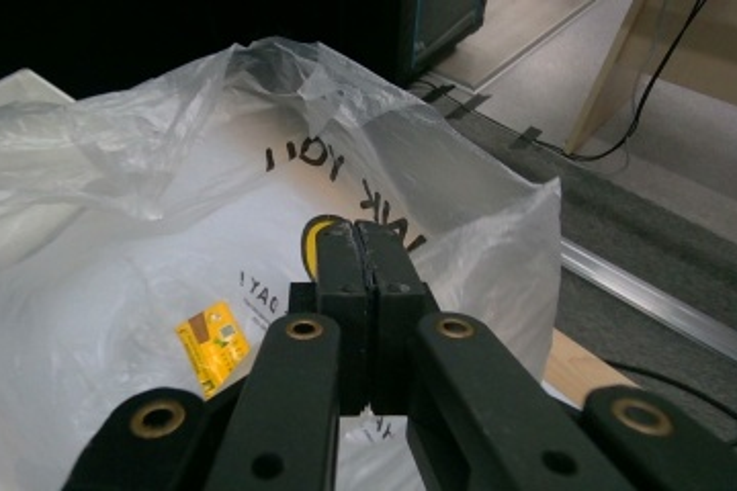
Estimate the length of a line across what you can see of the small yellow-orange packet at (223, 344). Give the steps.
True size ≈ 3.9 cm
Edges: (190, 361), (243, 334)
Size in pixels = √((243 − 190)² + (361 − 334)²) = 59 px
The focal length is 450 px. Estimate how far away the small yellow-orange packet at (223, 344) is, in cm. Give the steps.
Depth = focal length × true size / size in pixels = 450 × 3.9 / 59 = 29.7 cm
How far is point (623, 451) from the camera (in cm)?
5.4
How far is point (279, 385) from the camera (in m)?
0.061
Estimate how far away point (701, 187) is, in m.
1.379
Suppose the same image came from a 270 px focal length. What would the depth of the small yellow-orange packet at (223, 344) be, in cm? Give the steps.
Depth = focal length × true size / size in pixels = 270 × 3.9 / 59 = 17.8 cm
